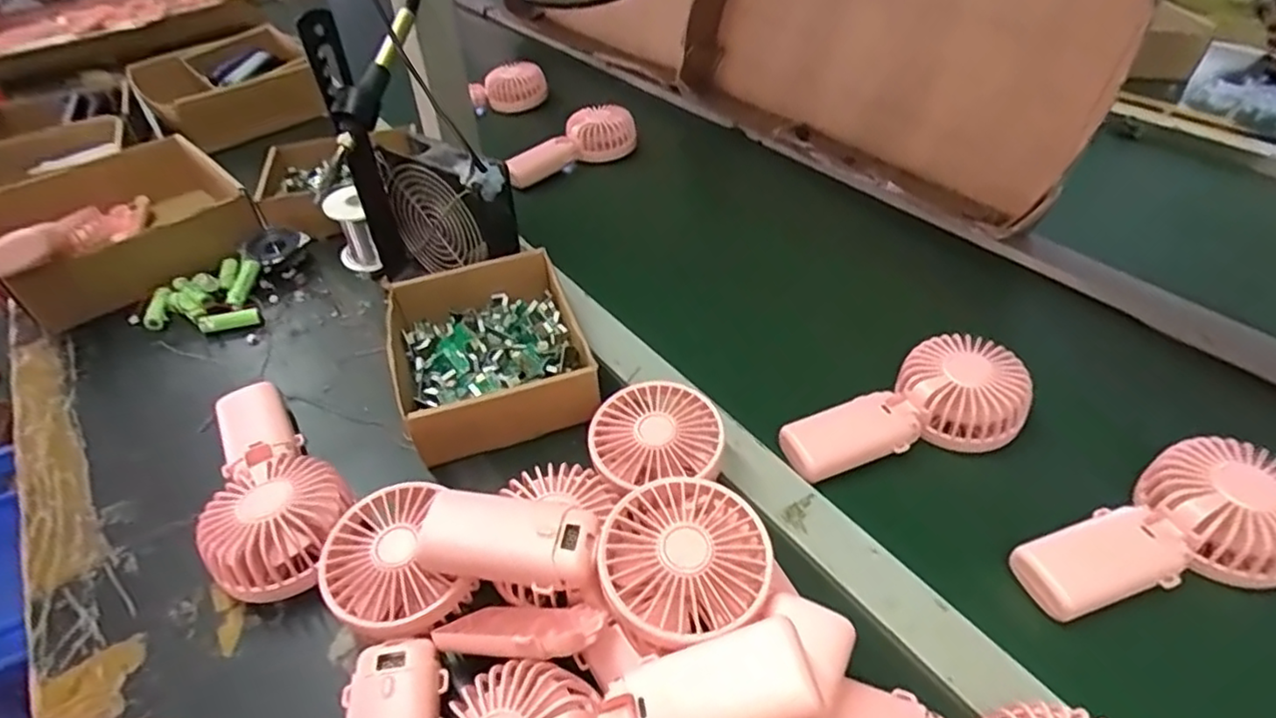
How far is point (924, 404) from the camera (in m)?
0.454
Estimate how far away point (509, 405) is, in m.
0.507
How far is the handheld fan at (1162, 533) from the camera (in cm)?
39.2
